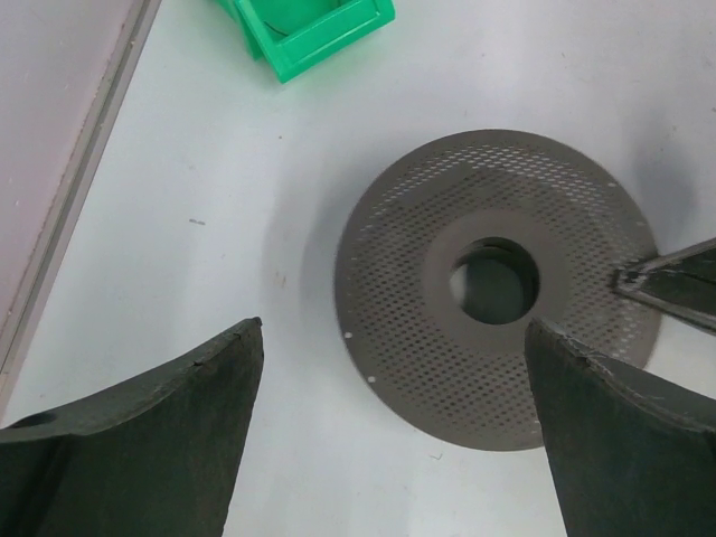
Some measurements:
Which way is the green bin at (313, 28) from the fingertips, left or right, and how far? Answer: Left: 67 millimetres.
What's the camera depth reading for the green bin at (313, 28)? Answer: 388 millimetres.
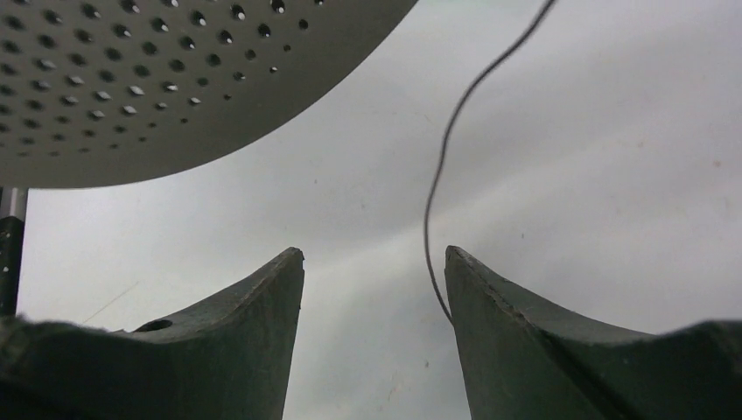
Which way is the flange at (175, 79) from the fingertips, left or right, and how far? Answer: Left: 36 millimetres.
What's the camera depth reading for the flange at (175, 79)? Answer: 69 millimetres.
